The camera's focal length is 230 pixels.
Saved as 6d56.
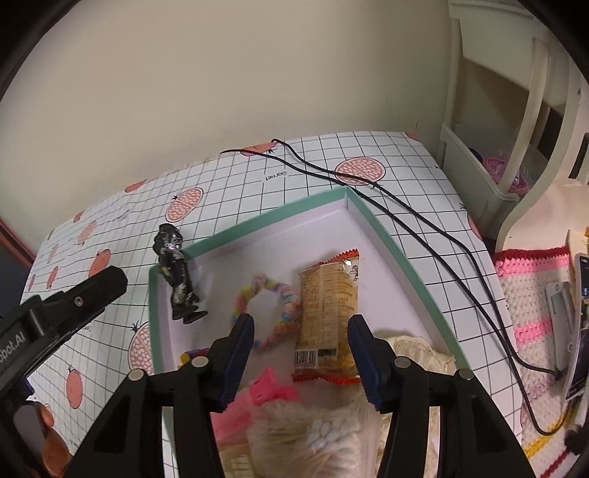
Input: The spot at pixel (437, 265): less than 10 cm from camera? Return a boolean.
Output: false
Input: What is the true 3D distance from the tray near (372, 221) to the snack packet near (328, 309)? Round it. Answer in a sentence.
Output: It's about 9 cm.
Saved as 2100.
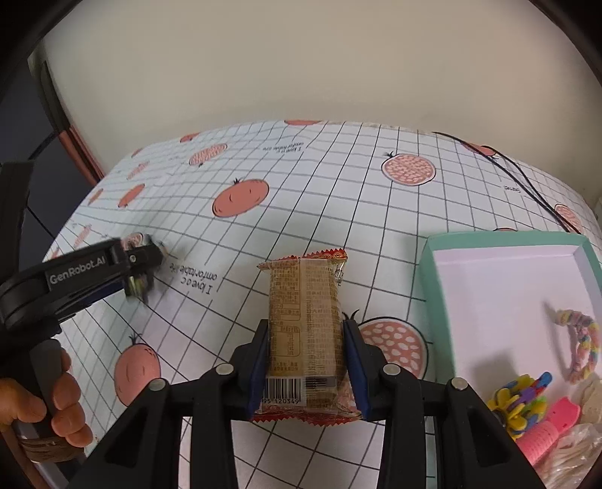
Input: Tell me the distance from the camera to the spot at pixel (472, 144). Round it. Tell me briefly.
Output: Looks like 24 cm.
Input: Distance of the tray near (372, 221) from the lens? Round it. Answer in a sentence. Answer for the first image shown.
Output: The tray near (372, 221) sits about 20 cm away.
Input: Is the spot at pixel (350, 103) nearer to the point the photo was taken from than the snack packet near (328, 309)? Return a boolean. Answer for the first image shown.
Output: false
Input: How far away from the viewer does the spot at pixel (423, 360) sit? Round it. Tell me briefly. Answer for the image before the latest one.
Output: Around 13 cm.
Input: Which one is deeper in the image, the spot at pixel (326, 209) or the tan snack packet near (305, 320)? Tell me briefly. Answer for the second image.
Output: Farther: the spot at pixel (326, 209)
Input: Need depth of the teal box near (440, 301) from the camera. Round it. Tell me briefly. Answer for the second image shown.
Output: Depth: 12 cm.
